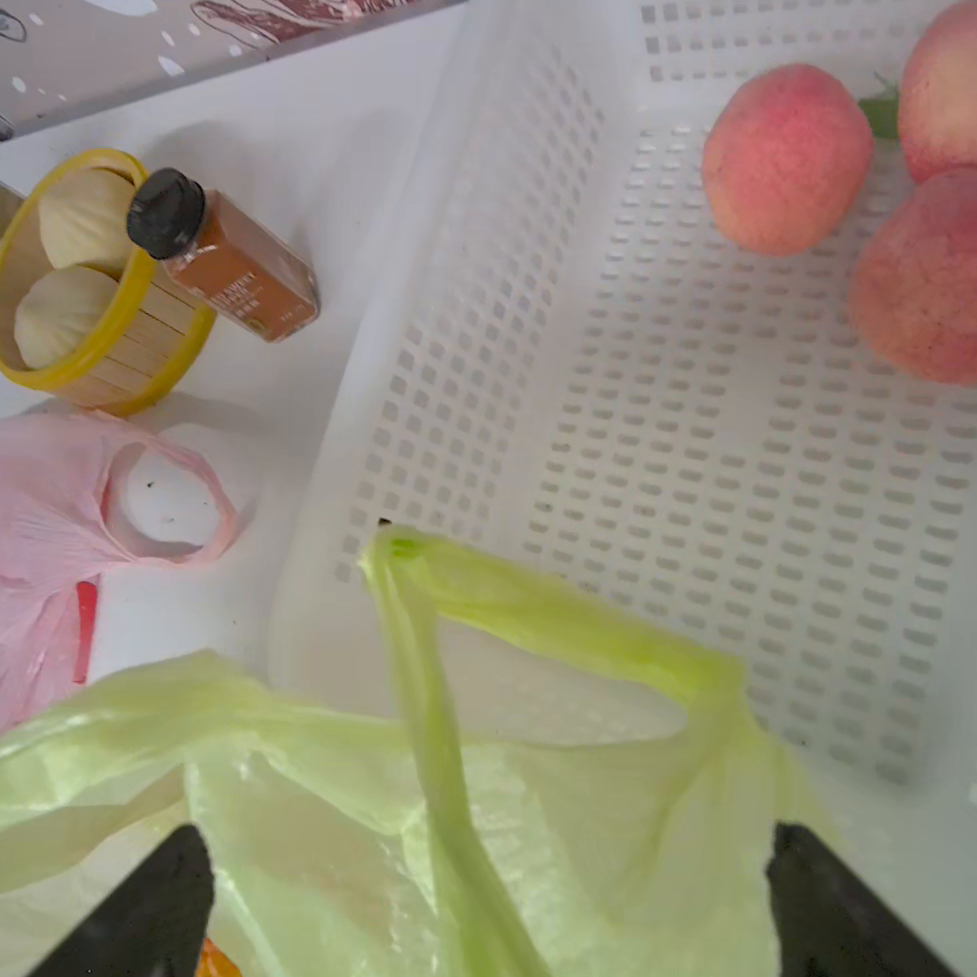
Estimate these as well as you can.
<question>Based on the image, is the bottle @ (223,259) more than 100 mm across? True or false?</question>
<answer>false</answer>
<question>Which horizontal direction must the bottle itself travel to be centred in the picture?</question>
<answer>right</answer>
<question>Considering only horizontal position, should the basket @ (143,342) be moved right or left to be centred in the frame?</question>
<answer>right</answer>
